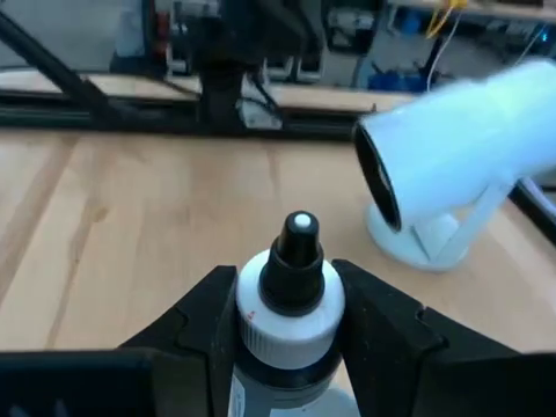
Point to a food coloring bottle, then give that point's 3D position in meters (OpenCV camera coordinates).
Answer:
[290, 304], at (0.003, 0.022, 0.086)

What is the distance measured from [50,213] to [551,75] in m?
0.438

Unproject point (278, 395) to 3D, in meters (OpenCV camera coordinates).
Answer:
(0.000, 0.046, 0.093)

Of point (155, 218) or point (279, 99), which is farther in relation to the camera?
point (279, 99)

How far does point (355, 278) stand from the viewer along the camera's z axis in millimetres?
94

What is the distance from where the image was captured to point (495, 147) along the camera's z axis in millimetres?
293

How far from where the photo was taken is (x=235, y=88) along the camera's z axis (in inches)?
18.20

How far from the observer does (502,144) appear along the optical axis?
29.2 cm

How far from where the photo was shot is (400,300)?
3.17 inches

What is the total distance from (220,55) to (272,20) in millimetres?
202

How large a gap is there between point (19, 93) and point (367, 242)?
1.539 ft

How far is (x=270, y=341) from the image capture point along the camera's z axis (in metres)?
0.085

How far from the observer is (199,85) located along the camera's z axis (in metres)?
0.454

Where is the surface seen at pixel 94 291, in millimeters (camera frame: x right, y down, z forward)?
(-148, 67, 290)

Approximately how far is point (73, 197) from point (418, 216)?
326 mm

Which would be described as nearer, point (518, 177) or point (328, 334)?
point (328, 334)

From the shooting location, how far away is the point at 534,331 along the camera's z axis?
1.112ft

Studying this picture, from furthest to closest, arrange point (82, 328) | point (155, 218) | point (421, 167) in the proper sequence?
point (155, 218) → point (421, 167) → point (82, 328)
